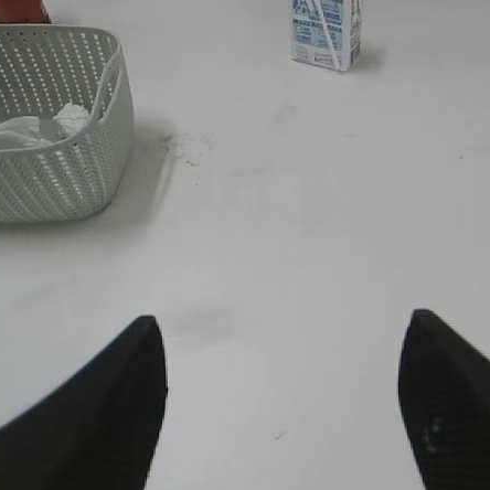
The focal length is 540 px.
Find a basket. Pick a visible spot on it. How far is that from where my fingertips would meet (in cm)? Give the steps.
Where the fingertips would meet: at (285, 358), depth ~ 12.1 cm
Basket: at (35, 181), depth ~ 39.1 cm
Forward = object depth - fingertip depth = 39.1 - 12.1 = 27.0 cm
Right of the fingertips ~ -18.1 cm
Down from the fingertips ~ -7.1 cm
Straight-line distance = sqrt(forward**2 + right**2 + down**2) = sqrt(27.0**2 + (-18.1)**2 + (-7.1)**2) = 33.3 cm
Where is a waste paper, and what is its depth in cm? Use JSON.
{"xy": [72, 117], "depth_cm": 50.5}
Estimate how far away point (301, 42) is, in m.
0.54
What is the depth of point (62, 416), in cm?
7.9
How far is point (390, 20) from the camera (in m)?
0.60
